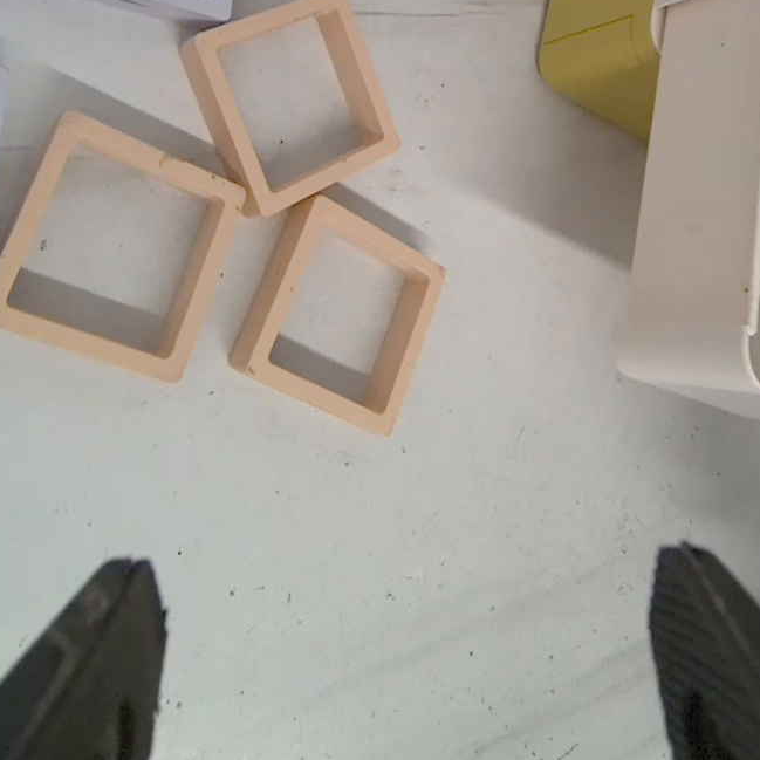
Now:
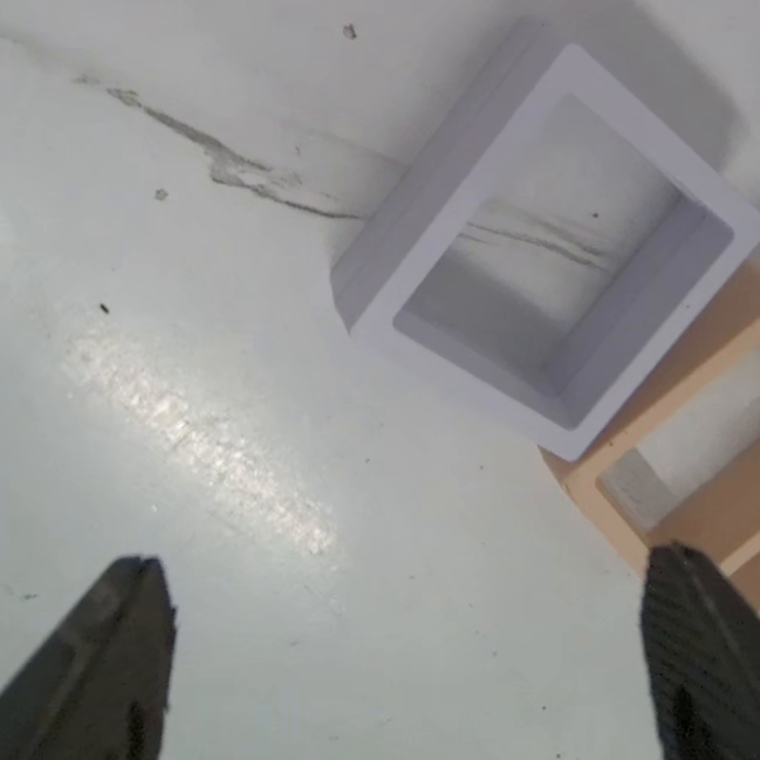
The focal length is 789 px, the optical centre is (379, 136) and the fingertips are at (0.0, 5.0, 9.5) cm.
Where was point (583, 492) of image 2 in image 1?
[3, 316]
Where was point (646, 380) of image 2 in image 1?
out of view
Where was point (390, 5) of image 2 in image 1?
out of view
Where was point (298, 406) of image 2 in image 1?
out of view
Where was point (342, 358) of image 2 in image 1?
out of view
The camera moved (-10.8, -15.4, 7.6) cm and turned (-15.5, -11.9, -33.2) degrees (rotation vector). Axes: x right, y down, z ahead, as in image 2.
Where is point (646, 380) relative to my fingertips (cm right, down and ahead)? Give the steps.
Same point in image 1: out of view, so can't triangulate
Estimated depth ≈ 19.6 cm
Right of the camera ≈ 6.6 cm
Down from the camera ≈ 5.7 cm
From the fingertips = (right, down, depth) - fingertips = (6.6, 5.7, 19.6) - (0.0, 5.0, 9.5) = (6.6, 0.7, 10.1) cm
Between the fingers? no
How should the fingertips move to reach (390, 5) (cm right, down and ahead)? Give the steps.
Same point in image 1: out of view, so can't triangulate
Estimated depth ≈ 15.5 cm
Right of the camera ≈ 0.2 cm
Down from the camera ≈ -2.4 cm
From the fingertips = (right, down, depth) - fingertips = (0.2, -2.4, 15.5) - (0.0, 5.0, 9.5) = (0.2, -7.4, 6.0) cm
Between the fingers? no
